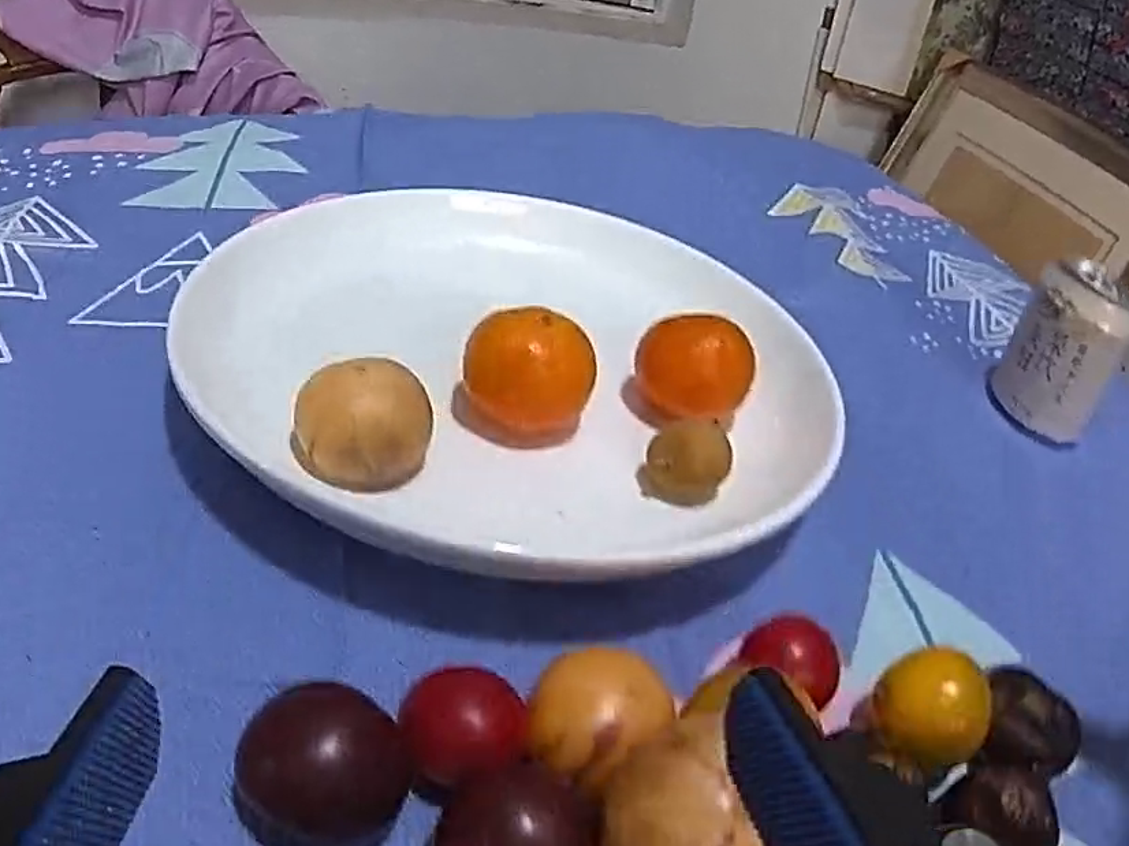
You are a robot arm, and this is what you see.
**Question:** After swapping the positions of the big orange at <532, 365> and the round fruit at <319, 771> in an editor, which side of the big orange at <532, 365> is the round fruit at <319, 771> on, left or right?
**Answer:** Right.

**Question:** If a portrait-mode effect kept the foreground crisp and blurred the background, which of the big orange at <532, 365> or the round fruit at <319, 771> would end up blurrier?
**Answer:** The big orange.

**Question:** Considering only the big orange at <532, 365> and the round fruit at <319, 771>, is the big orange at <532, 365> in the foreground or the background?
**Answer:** The background.

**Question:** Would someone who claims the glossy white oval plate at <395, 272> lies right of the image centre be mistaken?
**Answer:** Yes.

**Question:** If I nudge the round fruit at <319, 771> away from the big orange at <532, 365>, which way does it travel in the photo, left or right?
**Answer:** Left.

